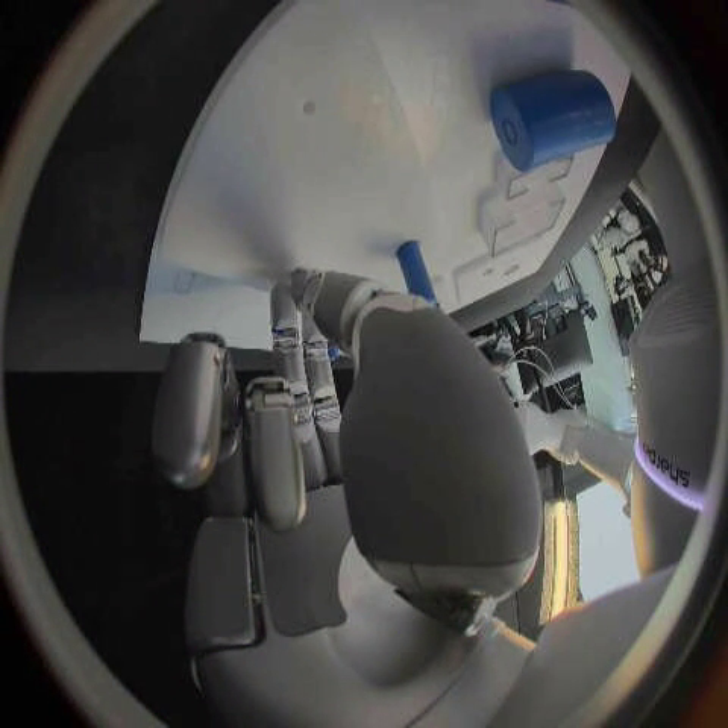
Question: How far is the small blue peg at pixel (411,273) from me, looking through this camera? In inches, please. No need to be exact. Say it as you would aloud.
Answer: five inches

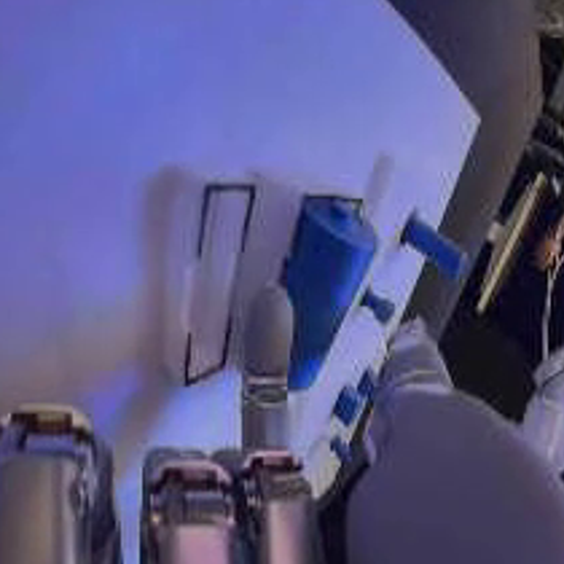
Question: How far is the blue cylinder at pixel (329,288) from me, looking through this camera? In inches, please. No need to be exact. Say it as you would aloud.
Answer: five inches

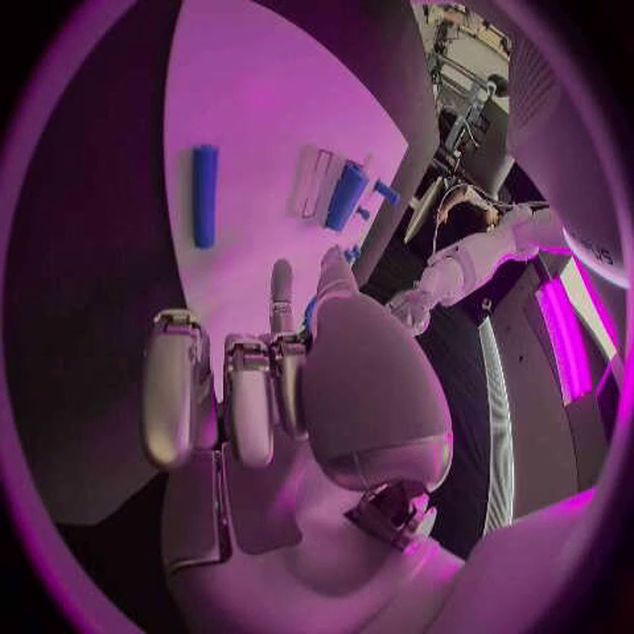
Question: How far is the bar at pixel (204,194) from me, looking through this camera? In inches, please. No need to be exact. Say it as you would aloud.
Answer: three inches

